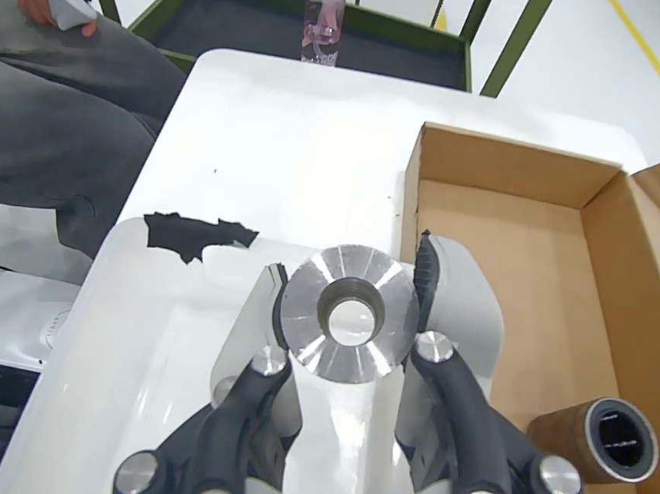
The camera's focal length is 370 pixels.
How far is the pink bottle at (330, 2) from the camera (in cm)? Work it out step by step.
Physical size ≈ 7.4 cm
Edges: (305, 0), (345, 4)
Apparent size = √((345 - 305)² + (4 - 0)²) = 40 px
Depth = focal length · physical size / apparent size = 370 · 7.4 / 40 = 68.5 cm
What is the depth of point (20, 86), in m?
0.431
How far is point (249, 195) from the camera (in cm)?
36.1
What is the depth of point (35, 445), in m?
0.168
